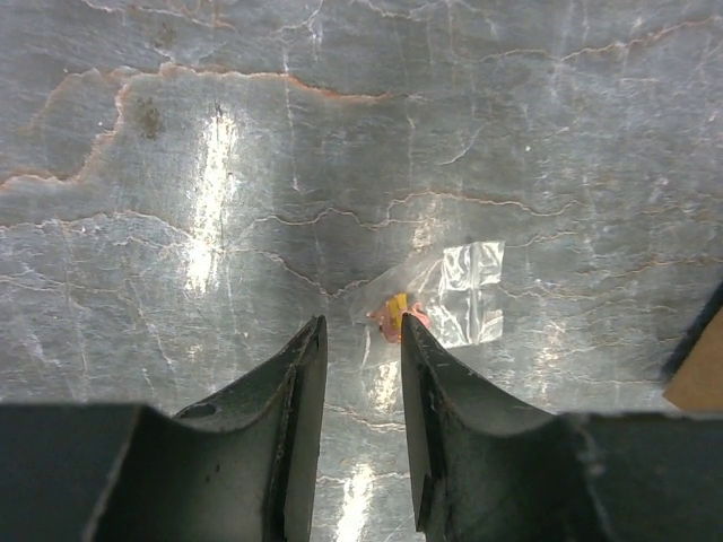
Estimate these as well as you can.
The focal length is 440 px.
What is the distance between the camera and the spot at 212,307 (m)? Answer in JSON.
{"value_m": 0.155}
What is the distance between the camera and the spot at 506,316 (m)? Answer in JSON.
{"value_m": 0.172}
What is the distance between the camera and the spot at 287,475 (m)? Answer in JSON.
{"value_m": 0.076}
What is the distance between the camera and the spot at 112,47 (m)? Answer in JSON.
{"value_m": 0.131}
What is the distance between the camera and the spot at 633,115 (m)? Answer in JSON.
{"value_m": 0.158}
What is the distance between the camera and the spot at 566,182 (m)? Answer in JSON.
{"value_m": 0.161}
